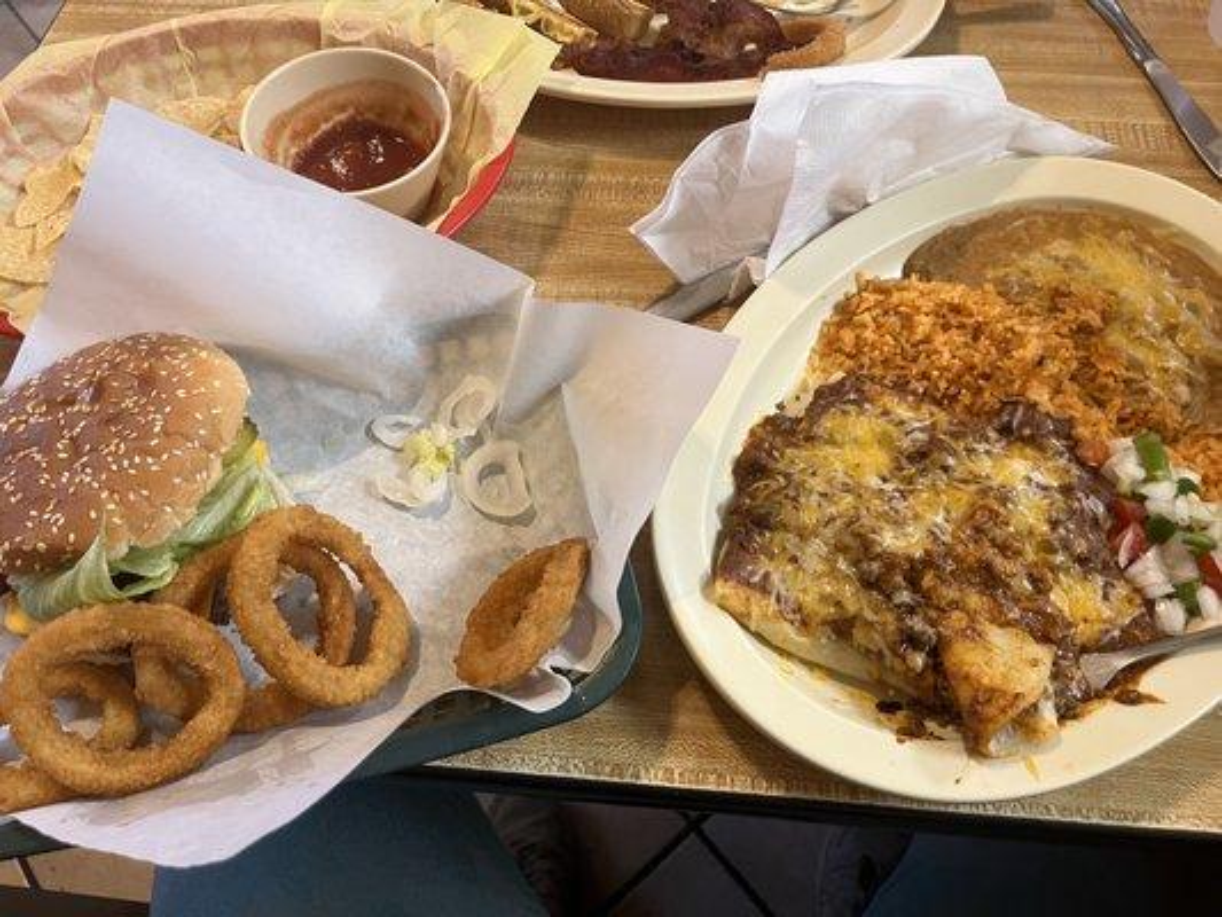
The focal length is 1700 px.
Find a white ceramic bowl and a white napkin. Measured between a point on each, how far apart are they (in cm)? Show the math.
White ceramic bowl: pixel (338, 76), depth ≈ 81.5 cm
White napkin: pixel (835, 154), depth ≈ 77.2 cm
Gap in the image plane ≈ 23.7 cm
Depth gap = 81.5 − 77.2 = 4.3 cm
Straight-line distance = √(gap in the image plane² + depth gap²) = √(23.7² + 4.3²) = 24.1 cm
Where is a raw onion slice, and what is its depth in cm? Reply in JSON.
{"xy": [496, 480], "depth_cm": 73.4}
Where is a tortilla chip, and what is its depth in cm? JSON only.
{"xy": [47, 191], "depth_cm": 80.8}
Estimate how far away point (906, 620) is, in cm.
66.1
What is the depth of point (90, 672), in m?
0.653
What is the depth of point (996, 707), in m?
0.633
